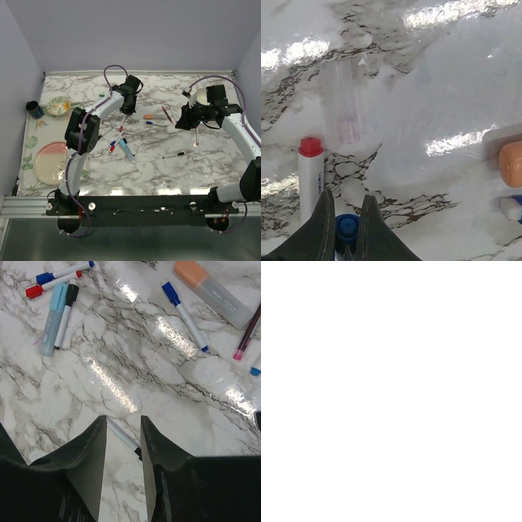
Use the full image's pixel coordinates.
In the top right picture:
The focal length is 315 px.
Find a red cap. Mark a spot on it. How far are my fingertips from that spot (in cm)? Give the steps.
Where the fingertips would meet: at (353, 201), depth: about 14.9 cm
Red cap: at (310, 146), depth: about 15.7 cm
Ahead = object depth - fingertip depth = 15.7 - 14.9 = 0.8 cm
Right of the fingertips: about -2.2 cm
Down from the fingertips: about -2.6 cm
Distance = sqrt(ahead^2 + right^2 + down^2) = sqrt(0.8^2 + (-2.2)^2 + (-2.6)^2) = 3.5 cm
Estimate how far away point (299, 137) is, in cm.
16.3
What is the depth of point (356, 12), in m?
0.142
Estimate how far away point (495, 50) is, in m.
0.151
